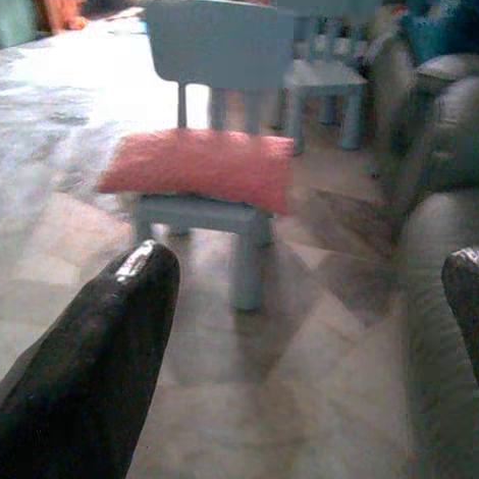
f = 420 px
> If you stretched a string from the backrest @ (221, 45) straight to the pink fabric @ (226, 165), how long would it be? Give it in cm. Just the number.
30.7
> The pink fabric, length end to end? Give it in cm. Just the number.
42.5
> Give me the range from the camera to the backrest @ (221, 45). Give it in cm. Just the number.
101.0
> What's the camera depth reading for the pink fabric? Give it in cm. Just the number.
96.1
